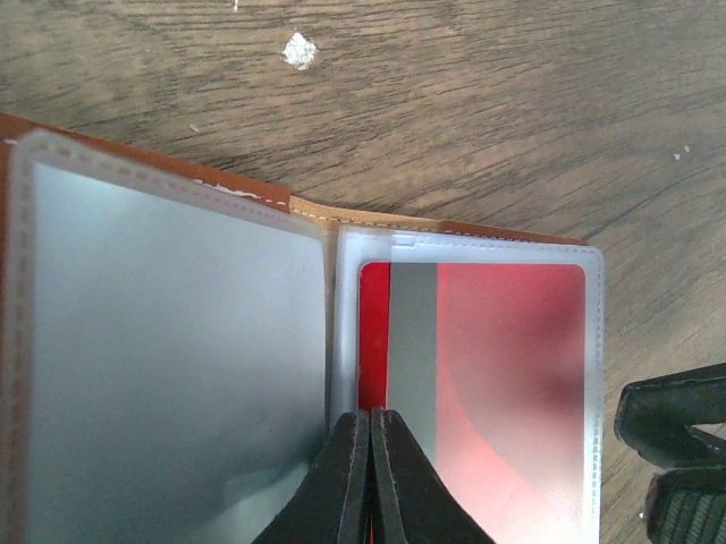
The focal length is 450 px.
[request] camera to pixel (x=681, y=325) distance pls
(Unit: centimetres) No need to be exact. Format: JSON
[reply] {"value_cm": 17}
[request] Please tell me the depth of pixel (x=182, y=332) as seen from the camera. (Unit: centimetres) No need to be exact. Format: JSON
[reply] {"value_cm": 6}
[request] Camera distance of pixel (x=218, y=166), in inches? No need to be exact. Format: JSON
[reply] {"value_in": 3}
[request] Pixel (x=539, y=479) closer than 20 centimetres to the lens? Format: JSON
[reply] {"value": true}
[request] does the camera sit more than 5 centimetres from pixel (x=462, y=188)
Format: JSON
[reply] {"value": true}
